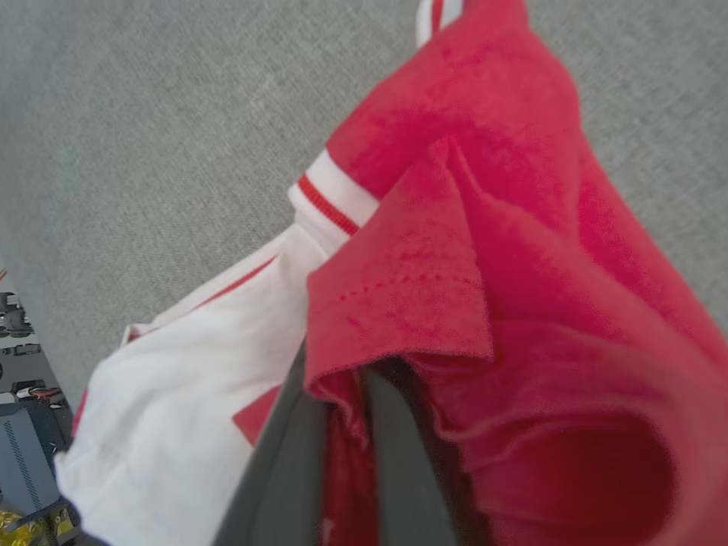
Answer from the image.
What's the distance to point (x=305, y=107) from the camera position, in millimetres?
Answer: The depth is 114 millimetres.
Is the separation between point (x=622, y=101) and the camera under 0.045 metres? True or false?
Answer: False
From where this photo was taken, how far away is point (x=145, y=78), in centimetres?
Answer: That's 13.2 centimetres.
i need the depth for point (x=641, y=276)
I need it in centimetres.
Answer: About 8.6 centimetres.
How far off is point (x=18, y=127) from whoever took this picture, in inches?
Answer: Estimated at 6.2 inches.
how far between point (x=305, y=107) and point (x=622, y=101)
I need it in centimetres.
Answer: I get 8.5 centimetres.
